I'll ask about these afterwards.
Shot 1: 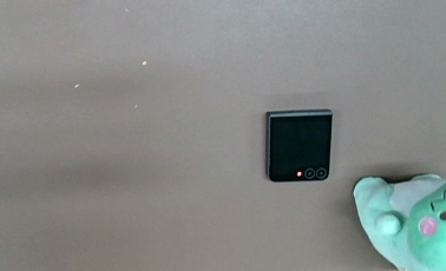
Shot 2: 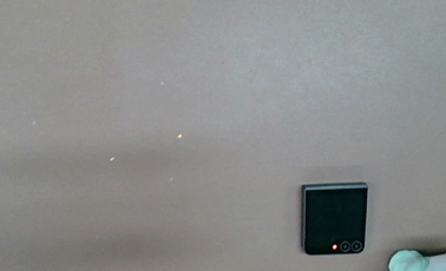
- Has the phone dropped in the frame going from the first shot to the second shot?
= yes
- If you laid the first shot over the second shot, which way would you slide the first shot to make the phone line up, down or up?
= down
